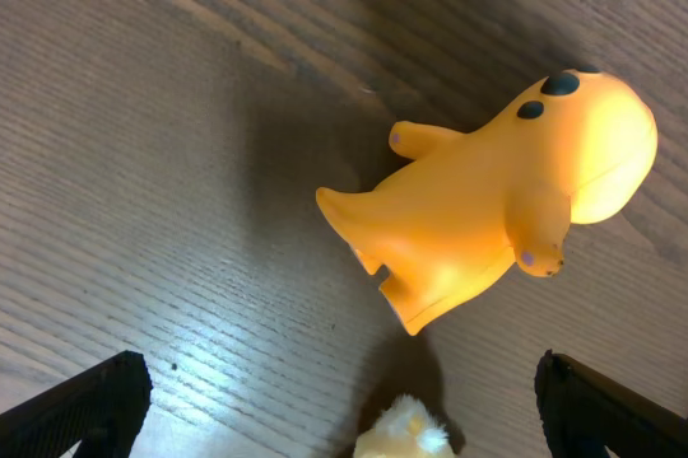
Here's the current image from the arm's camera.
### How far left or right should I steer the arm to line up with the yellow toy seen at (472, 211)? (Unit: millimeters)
It's 50 mm right.

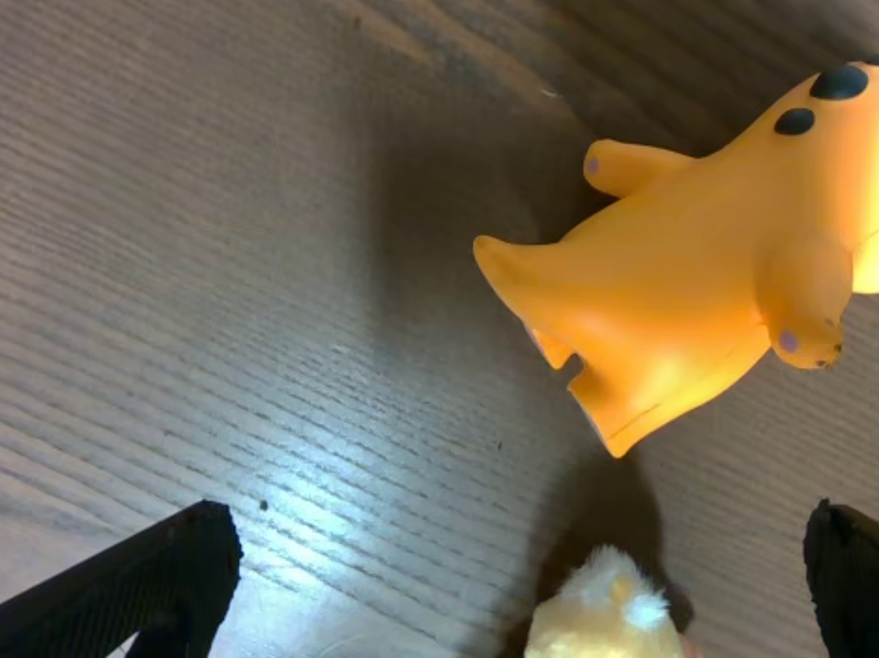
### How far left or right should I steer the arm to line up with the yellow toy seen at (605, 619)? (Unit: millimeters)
It's 26 mm right.

